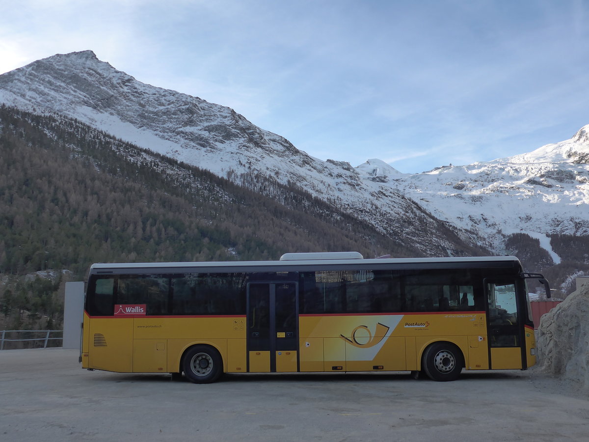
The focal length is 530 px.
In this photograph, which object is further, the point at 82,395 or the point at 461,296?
the point at 461,296

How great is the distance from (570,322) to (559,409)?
148 inches

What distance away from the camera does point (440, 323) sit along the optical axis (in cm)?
1362

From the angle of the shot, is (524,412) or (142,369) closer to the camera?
(524,412)

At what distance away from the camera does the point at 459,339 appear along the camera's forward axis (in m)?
13.6

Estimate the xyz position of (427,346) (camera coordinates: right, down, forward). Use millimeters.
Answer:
(3448, 3269, 13648)

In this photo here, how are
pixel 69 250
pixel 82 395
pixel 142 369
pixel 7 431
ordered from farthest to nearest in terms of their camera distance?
pixel 69 250 → pixel 142 369 → pixel 82 395 → pixel 7 431

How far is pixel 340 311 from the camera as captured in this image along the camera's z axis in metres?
13.7

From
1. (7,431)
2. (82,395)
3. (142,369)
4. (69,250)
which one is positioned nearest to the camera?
(7,431)

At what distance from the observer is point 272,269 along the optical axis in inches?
549

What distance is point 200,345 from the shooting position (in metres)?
13.6

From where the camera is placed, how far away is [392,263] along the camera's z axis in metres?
13.9

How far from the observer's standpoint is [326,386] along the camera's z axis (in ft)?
43.1

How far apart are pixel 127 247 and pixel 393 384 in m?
66.9

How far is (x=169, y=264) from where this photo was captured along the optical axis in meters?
14.0

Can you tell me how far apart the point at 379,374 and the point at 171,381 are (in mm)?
6000

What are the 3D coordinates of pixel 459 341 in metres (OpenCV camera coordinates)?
(4.26, 3.11, 13.56)

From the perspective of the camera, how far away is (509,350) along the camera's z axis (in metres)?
13.6

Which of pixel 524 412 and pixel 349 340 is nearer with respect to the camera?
pixel 524 412

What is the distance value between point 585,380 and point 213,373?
28.7ft

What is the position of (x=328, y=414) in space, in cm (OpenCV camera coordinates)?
(60, 347, 943)

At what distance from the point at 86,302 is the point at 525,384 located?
11.4 metres

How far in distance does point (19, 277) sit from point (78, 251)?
11.8 metres
